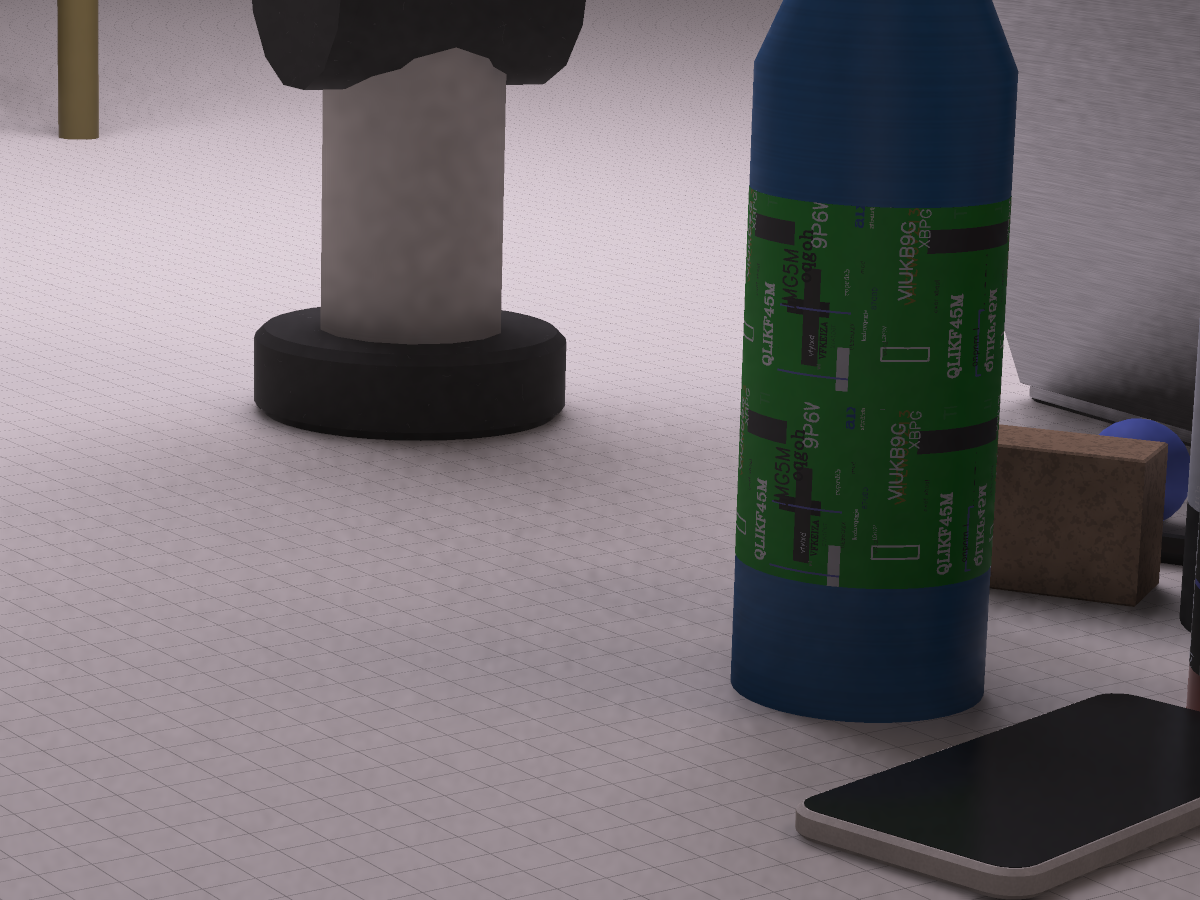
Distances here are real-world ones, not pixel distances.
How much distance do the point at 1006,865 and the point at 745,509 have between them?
184 millimetres

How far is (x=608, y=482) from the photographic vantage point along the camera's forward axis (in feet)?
3.995

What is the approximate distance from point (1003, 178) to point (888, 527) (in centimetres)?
10.5

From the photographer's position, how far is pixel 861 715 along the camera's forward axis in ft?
3.028

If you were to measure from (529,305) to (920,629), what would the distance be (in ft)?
2.305

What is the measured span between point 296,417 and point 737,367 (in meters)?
0.247

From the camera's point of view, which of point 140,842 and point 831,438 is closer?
point 140,842

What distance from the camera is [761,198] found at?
91.4cm

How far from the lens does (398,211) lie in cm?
128.5

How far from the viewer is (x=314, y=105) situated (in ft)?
8.054

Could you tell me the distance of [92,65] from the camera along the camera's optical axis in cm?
220.0

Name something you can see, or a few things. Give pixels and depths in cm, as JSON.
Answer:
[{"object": "box", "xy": [1078, 515], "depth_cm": 106.0}]

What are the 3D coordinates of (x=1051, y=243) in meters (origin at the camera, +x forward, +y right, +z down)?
(1.324, 0.187, -0.086)

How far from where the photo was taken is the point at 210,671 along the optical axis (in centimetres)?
95.6

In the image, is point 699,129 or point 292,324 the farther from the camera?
point 699,129

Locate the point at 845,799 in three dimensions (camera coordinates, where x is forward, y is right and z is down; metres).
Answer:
(0.829, 0.064, 0.091)

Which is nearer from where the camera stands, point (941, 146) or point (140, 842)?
point (140, 842)

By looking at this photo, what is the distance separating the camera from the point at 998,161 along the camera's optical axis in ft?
2.970
